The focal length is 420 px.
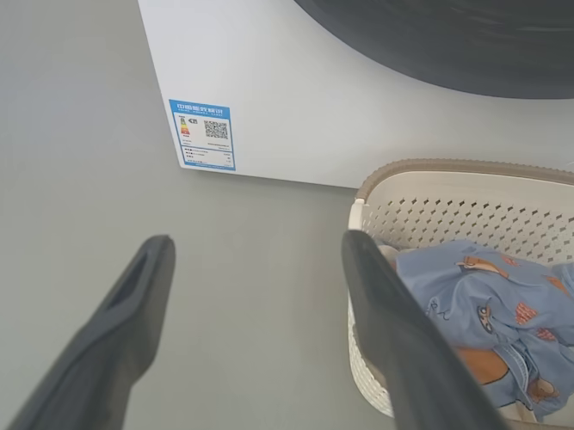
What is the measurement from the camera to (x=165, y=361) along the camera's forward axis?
1.392ft

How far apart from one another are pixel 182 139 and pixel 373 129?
8.38 inches

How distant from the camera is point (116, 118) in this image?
585mm

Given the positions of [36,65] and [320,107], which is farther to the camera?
[36,65]

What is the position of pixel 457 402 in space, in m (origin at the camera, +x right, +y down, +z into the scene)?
(0.025, 0.027, 0.066)

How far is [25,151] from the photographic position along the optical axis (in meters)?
0.547

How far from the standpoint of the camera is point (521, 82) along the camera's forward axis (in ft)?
1.056

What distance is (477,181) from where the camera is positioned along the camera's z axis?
41.5 cm

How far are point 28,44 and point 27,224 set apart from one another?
0.364 meters

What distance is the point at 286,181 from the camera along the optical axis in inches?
21.49

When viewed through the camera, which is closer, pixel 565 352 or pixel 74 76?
pixel 565 352

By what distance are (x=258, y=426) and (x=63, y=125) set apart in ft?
1.510

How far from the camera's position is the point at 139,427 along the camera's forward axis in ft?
1.292

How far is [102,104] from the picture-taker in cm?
59.8

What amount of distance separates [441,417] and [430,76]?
0.311 m

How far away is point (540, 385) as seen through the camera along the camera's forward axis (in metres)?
0.387

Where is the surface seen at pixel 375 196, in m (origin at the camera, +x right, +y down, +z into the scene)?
(0.081, -0.017, 0.402)

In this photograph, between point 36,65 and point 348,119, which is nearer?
point 348,119

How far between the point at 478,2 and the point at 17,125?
0.587m

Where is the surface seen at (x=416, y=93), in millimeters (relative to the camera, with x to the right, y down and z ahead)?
(118, -111, 388)

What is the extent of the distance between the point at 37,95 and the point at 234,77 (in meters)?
0.386
